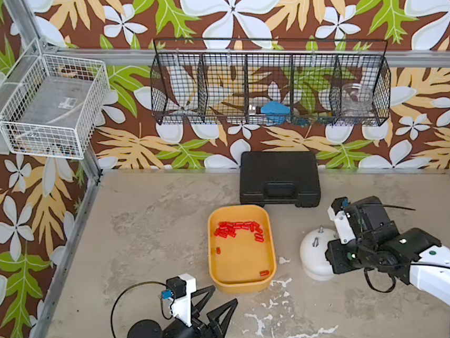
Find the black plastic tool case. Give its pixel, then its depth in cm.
(267, 176), 116.2 cm
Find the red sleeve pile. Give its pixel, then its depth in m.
(228, 228), 1.081 m
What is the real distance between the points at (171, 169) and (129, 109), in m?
0.244
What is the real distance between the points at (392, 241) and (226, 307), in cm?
33.5
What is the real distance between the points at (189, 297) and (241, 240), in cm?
37.7
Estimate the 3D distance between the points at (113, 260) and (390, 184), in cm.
84.4
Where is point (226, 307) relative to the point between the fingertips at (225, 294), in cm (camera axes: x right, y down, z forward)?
0.8, 1.3, -5.1
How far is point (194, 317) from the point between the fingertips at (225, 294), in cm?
8.9
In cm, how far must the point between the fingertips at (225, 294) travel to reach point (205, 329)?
10.3
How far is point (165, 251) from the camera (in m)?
1.047
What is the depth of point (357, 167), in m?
1.266
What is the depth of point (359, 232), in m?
0.674
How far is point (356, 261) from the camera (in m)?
0.721
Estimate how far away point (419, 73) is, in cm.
100.7
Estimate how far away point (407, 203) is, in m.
1.161
